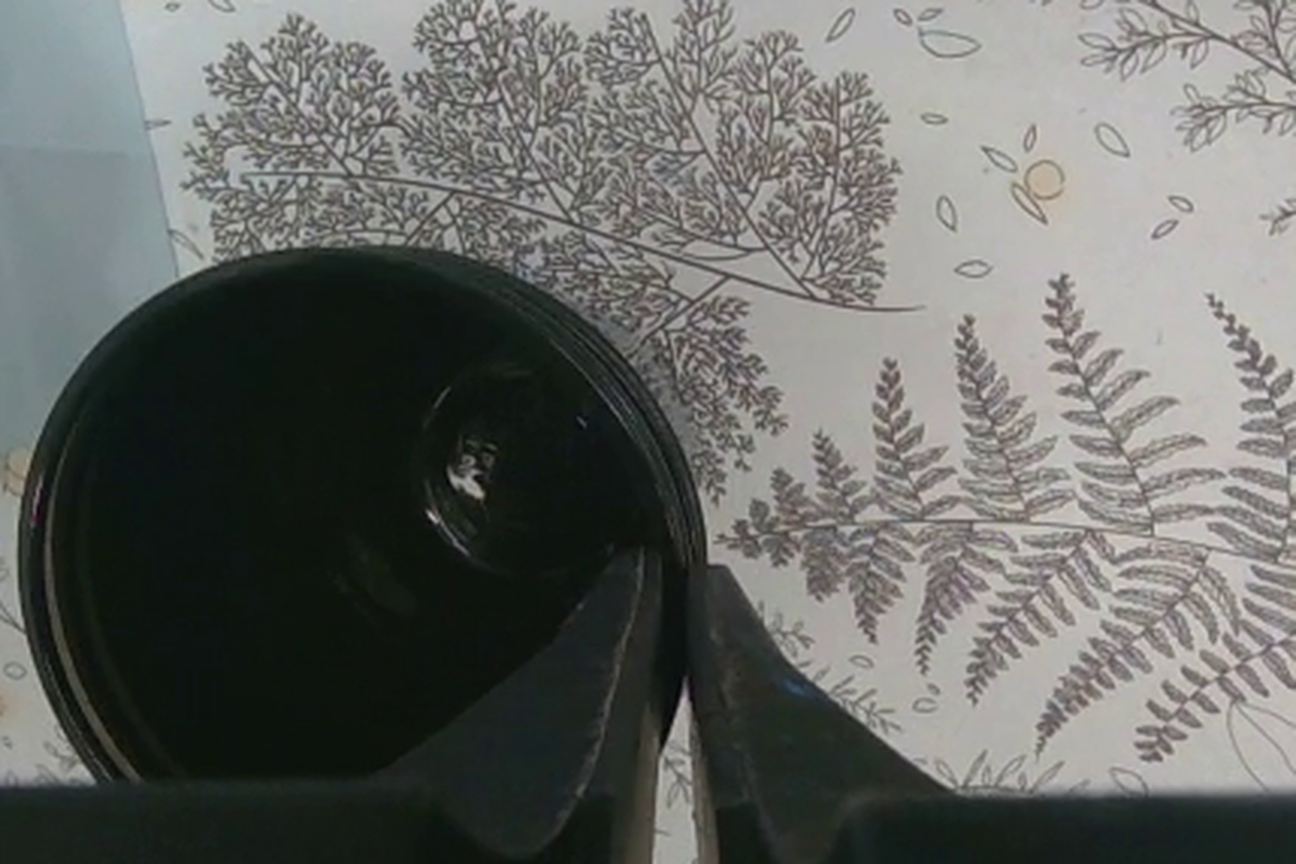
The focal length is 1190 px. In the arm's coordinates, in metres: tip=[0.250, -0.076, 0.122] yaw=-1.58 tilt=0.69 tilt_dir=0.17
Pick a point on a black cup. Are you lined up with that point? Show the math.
Black cup: pixel (333, 481)
Where the gripper would land if lowered vertically: (752, 433)
Gap right in the image ≈ -0.069 m
Gap up in the image ≈ -0.001 m
Image right, in the arm's axes = (cos(yaw), sin(yaw)) = (cos(-1.58), sin(-1.58)) = (-0.009, -1.000)
Image up, in the arm's axes = (-sin(yaw), cos(yaw)) = (1.000, -0.009)
Move = gap right × image right + gap up × image up = -0.069 × (-0.009, -1.000) + (-0.001) × (1.000, -0.009) = (0.000, 0.069) m
Target = tip + move = (0.250, -0.076) + (0.000, 0.069) = (0.250, -0.007) m
Distance to move = √(0.000² + 0.069²) = 0.069 m
Lined up (within 0.02 m)? 0.069 ≥ 0.02, so no
